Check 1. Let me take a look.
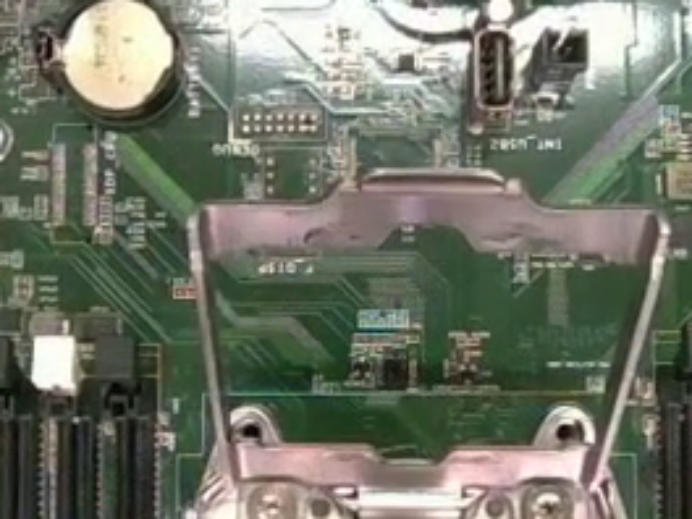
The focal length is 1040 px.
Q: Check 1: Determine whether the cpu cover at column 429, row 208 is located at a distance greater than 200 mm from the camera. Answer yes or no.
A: no
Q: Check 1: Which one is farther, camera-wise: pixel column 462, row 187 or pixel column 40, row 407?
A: pixel column 40, row 407
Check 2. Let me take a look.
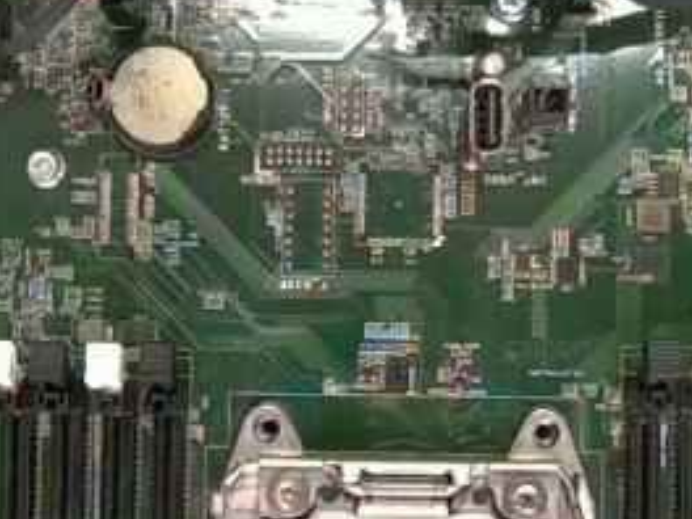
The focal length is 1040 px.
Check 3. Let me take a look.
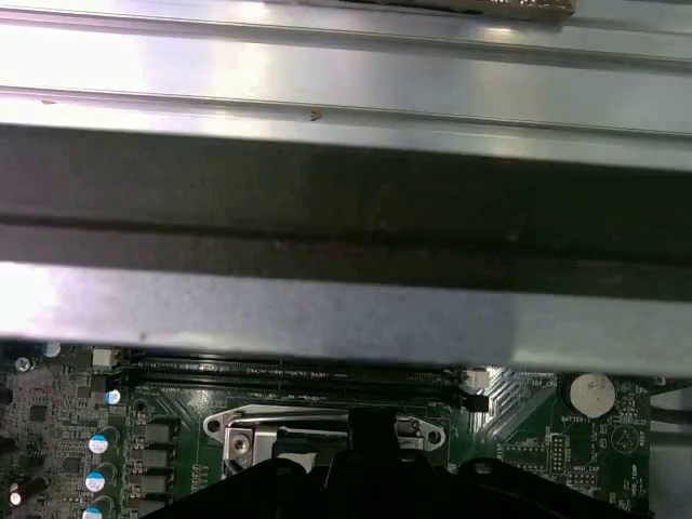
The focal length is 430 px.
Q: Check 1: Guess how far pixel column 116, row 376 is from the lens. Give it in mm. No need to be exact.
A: around 167 mm
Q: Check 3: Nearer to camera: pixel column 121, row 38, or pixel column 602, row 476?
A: pixel column 602, row 476
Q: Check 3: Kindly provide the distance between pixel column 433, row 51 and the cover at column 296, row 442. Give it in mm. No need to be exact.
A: around 200 mm
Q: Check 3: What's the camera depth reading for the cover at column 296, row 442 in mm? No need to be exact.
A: around 177 mm
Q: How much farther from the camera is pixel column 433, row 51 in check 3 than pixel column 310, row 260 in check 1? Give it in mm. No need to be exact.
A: 38 mm
